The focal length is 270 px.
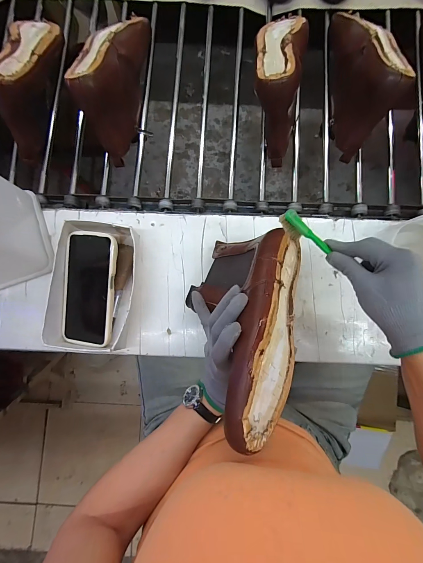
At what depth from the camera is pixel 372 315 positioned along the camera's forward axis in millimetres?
293

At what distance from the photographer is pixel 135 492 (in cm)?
29.4

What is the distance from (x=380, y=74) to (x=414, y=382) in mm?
447

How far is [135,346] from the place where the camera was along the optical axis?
428mm

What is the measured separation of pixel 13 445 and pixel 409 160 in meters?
1.76

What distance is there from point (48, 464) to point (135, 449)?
1.21m

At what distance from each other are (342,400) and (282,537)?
0.38 m

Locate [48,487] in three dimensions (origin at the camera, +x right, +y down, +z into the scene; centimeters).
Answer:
(-69.8, 88.6, 116.0)

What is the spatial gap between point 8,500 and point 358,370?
151.4cm

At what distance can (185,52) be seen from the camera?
0.68 metres

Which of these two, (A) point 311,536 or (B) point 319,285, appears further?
(B) point 319,285

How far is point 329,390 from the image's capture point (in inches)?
19.97

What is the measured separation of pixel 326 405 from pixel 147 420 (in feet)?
1.09

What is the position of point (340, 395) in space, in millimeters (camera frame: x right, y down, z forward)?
(242, 213, 505)

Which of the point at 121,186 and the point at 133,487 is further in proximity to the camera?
the point at 121,186

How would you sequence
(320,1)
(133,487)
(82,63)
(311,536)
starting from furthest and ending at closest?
(320,1), (82,63), (133,487), (311,536)

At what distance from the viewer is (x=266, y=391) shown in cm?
25.3

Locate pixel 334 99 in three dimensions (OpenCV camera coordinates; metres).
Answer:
(0.230, -0.341, 0.506)

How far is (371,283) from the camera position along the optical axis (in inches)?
11.36

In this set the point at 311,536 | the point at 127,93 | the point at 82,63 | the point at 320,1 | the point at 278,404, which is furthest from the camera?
the point at 320,1

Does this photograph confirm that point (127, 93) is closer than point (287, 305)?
No

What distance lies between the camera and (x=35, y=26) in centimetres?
48.4

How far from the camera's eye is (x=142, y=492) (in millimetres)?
295
